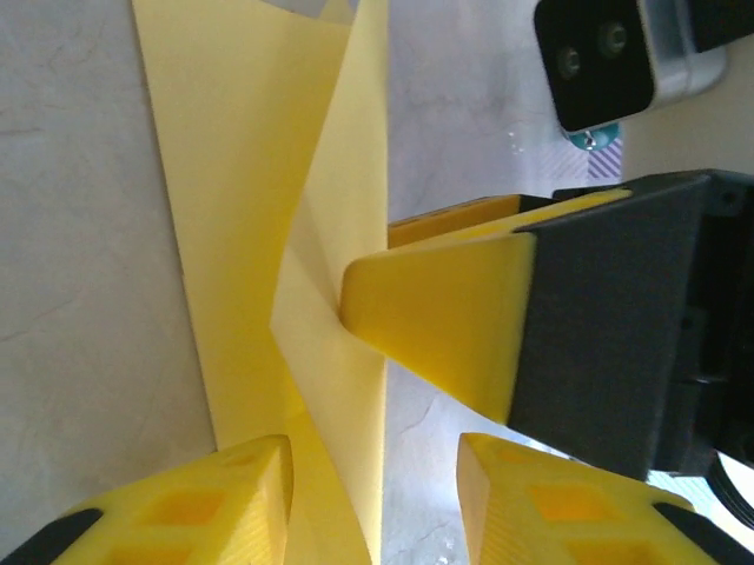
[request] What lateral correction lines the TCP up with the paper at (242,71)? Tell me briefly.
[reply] That's 1.1 in left.
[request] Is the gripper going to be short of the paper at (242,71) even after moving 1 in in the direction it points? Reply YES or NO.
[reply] YES
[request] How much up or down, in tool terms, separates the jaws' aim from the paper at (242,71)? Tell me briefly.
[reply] Target offset 2.8 in up.
